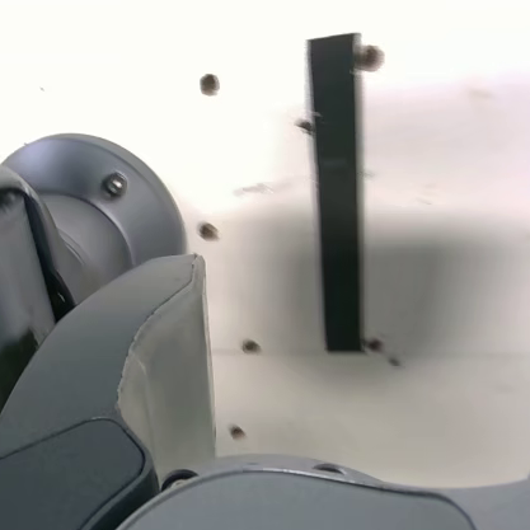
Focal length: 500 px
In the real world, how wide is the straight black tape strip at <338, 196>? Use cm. Close to 1.9 cm.
